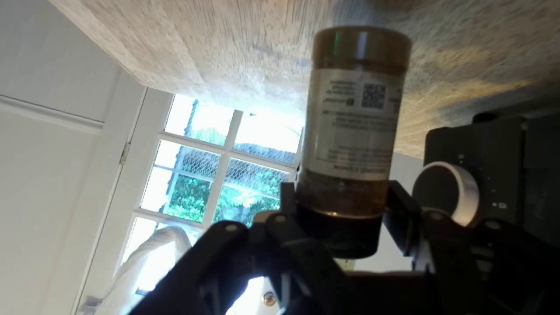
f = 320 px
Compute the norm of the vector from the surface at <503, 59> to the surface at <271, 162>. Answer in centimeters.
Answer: About 182.1 cm
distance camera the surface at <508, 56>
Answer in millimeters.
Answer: About 162 mm
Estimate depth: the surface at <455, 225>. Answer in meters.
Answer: About 0.119 m
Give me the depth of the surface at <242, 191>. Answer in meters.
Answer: About 1.982 m
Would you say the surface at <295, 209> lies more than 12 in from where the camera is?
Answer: No
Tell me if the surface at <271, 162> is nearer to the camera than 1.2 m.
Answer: No
